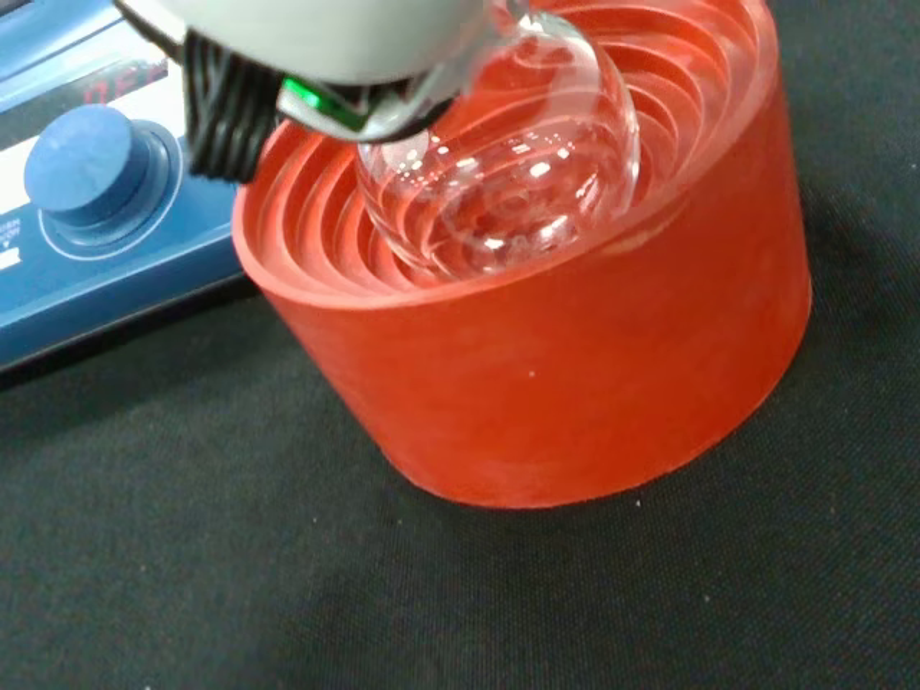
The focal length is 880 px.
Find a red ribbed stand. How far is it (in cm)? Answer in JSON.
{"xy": [567, 377], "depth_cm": 12.6}
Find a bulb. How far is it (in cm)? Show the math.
Pixel: (525, 171)
Edge pixels: (400, 256), (618, 76)
Size in the image = √((618 - 400)² + (256 - 76)²) = 283 px
Physical size ≈ 4.7 cm
Distance = focal length × physical size / size in the image = 880 × 4.7 / 283 = 14.6 cm
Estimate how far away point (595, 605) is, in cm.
13.3
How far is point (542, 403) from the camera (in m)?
0.129
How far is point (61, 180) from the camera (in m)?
0.211
